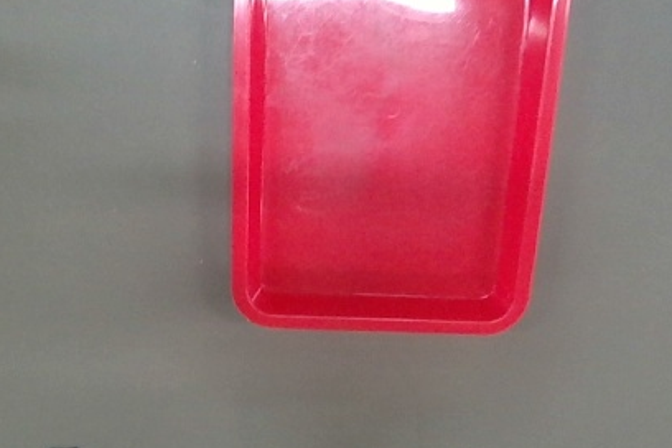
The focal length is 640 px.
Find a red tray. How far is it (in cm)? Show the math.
Position in the image: (256, 132)
Edge pixels: (232, 124), (551, 135)
Apparent size = √((551 − 232)² + (135 − 124)²) = 319 px
Physical size ≈ 26.4 cm
Depth = focal length × physical size / apparent size = 640 × 26.4 / 319 = 53.0 cm
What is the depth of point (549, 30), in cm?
50.6
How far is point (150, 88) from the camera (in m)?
0.545
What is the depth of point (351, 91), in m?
0.544
